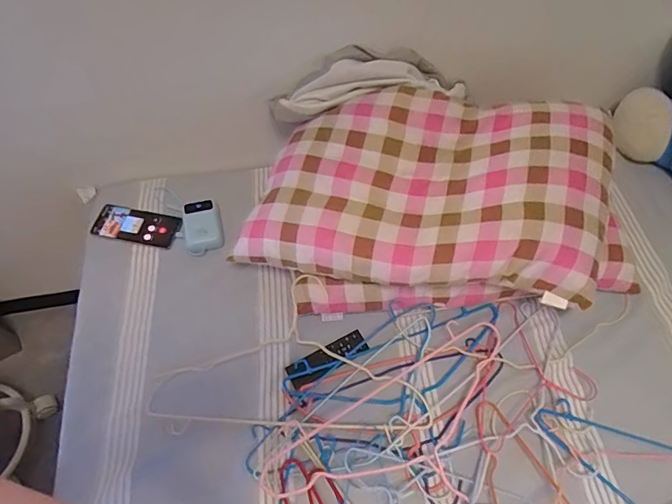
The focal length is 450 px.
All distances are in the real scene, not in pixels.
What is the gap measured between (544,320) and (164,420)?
641 mm

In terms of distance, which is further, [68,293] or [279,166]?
[68,293]

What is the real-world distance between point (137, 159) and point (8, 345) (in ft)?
2.200

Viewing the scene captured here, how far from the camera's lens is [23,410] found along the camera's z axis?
100.7 centimetres

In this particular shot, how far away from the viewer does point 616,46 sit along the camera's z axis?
88.8 centimetres

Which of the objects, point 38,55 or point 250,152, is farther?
point 250,152

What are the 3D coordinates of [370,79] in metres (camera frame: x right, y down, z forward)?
(0.058, -0.293, 0.759)

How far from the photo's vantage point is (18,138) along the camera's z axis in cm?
78.5

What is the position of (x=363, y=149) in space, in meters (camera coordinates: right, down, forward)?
(0.044, -0.164, 0.715)

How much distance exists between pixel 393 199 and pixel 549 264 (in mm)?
248

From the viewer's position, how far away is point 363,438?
0.677 meters

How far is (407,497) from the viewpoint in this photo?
62.2 centimetres

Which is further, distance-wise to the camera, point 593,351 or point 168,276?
point 168,276

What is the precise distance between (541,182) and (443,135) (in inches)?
6.60

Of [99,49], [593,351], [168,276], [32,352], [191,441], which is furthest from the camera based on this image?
[32,352]

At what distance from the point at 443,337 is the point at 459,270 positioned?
0.498 feet

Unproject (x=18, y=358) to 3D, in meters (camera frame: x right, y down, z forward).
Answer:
(-0.815, 0.273, 1.145)

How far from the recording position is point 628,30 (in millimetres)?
866

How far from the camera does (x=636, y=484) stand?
643mm

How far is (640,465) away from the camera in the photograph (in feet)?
2.151

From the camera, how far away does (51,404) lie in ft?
3.530

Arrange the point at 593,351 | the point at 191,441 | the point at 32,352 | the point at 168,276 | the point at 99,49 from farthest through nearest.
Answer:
1. the point at 32,352
2. the point at 168,276
3. the point at 593,351
4. the point at 191,441
5. the point at 99,49

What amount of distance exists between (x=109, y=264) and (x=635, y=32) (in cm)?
110.2
